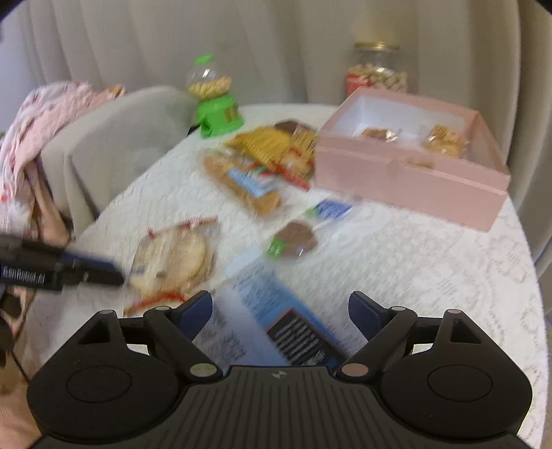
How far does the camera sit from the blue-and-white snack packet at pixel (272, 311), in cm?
That's 18.3 centimeters.
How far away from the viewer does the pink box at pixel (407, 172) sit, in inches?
Estimated at 8.2 inches.
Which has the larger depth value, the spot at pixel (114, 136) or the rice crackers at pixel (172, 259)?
The spot at pixel (114, 136) lies farther out.
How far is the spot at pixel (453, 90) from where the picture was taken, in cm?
34.5 centimeters from the camera.
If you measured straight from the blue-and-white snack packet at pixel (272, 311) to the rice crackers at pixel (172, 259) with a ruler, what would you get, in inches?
That's roughly 4.0 inches.
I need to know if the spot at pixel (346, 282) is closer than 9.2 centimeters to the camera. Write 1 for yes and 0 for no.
0
